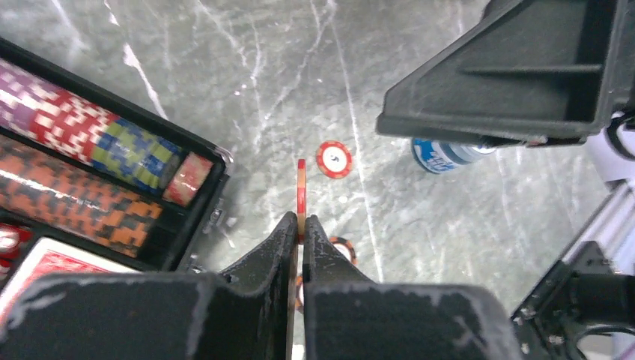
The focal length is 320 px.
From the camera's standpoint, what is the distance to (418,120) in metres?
0.14

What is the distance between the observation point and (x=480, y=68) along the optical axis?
0.446ft

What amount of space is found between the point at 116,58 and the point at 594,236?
2.199 feet

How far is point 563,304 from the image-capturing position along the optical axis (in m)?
0.41

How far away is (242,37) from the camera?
1.060 ft

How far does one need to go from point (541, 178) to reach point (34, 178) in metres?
0.58

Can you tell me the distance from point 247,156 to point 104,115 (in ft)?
0.38

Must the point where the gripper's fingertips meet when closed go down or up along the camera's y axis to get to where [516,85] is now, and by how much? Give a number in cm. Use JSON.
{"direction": "up", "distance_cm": 5.8}

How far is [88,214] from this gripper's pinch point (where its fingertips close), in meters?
0.14

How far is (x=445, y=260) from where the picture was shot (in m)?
0.36

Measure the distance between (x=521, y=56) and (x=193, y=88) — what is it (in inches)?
9.97

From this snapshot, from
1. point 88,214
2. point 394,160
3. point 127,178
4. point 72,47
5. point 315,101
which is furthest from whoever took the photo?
point 394,160

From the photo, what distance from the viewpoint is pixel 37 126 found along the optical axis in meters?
0.20

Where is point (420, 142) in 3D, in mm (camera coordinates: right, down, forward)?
(118, -44, 367)

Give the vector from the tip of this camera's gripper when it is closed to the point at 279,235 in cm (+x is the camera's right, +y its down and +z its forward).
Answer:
(-0.7, 0.1, -3.9)

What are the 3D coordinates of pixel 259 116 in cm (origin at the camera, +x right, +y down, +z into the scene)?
(-5.5, -6.3, 31.1)

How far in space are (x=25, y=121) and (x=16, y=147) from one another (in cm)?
1.7

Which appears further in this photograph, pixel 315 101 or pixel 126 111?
pixel 315 101

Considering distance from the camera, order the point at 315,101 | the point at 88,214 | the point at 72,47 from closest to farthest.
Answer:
the point at 88,214, the point at 72,47, the point at 315,101

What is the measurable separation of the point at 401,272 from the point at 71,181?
11.55 inches

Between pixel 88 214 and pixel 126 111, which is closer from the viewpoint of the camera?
pixel 88 214

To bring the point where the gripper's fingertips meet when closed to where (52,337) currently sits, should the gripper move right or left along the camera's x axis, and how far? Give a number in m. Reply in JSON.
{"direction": "left", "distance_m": 0.019}

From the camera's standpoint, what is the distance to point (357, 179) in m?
0.34

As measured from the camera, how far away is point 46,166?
195mm

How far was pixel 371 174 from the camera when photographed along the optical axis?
0.35 metres

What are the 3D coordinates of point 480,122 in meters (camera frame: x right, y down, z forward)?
(0.069, -0.025, 0.136)

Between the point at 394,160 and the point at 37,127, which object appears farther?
the point at 394,160
